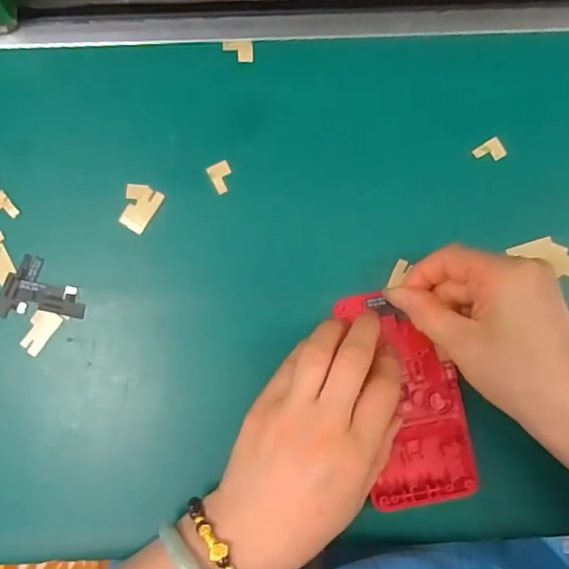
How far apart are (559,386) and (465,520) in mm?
109

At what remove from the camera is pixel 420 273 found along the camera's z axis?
0.996ft

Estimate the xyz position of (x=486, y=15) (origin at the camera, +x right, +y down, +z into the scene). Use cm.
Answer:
(12.4, -16.4, 35.2)

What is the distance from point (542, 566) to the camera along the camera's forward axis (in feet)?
1.119

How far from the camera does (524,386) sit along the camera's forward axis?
0.859 feet

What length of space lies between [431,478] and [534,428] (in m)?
0.072

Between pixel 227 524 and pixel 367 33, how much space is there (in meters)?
0.302

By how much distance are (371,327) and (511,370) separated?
2.87 inches

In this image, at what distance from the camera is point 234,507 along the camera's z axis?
10.27 inches

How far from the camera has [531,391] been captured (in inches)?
10.27

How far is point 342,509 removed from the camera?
264 millimetres

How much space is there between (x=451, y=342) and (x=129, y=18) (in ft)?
0.876

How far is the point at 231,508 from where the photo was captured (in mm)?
261

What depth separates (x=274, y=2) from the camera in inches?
13.61

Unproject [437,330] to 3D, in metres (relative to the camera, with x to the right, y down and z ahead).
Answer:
(0.080, 0.026, 0.287)

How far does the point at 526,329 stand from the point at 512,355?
14 millimetres

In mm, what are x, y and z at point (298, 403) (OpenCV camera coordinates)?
(7, 61, 271)

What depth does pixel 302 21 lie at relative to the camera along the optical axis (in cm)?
35.1
